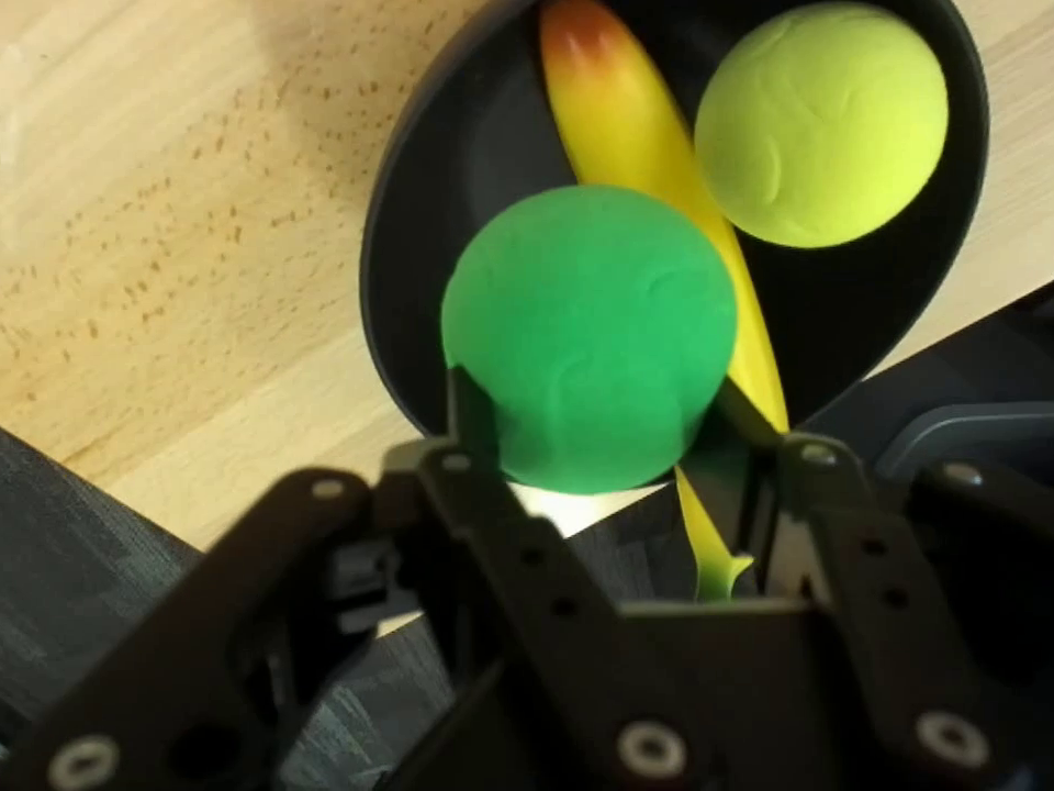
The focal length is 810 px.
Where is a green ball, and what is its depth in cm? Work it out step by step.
Location: (590, 292)
Endpoints: (488, 392), (722, 268)
Span in the image = sqrt((722 - 488)**2 + (392 - 268)**2) = 265 px
Actual span ~ 5.0 cm
Depth = focal length * actual span / span in the image = 810 * 5.0 / 265 = 15.3 cm
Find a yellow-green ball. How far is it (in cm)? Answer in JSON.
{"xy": [825, 106], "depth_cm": 17.4}
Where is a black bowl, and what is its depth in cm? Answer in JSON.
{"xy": [473, 157], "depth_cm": 24.4}
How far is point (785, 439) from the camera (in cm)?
13.3
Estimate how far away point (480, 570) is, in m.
0.094
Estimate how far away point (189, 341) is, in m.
0.281
